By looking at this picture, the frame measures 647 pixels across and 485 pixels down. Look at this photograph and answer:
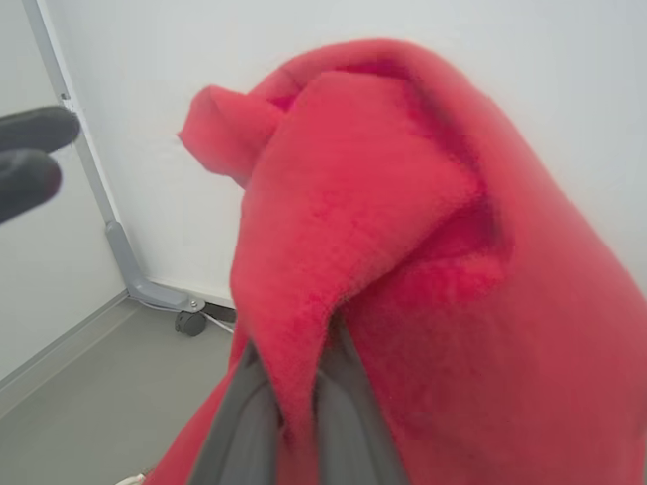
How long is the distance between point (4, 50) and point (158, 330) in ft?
2.004

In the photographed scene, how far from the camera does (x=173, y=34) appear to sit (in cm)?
65.8

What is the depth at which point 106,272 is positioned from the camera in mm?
919

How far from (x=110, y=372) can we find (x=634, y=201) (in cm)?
92.3

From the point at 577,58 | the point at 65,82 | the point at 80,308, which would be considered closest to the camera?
the point at 577,58

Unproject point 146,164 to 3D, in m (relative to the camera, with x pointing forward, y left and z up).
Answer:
(0.822, 0.349, 0.155)

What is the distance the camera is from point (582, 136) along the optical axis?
0.506 meters

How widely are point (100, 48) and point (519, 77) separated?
66.8 cm

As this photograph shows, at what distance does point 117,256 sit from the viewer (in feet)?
3.048

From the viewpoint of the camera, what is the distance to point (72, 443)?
68.8 centimetres

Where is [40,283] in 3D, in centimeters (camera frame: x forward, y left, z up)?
(78.2, 55.1, -7.9)

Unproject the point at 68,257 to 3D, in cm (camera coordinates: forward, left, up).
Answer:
(83.1, 52.1, -3.0)

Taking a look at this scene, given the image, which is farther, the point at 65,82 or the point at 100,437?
the point at 65,82

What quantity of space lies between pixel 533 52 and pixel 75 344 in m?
0.964

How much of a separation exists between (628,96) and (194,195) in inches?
26.35

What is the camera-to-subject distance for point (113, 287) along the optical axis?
94.2cm

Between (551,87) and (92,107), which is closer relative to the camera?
(551,87)

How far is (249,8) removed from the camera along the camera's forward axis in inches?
23.28

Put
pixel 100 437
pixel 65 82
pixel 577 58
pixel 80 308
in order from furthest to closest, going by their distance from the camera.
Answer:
pixel 80 308, pixel 65 82, pixel 100 437, pixel 577 58

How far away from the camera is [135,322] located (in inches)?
38.62

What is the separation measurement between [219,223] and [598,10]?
0.642 meters

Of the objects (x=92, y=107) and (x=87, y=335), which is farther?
(x=87, y=335)

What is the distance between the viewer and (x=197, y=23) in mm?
634
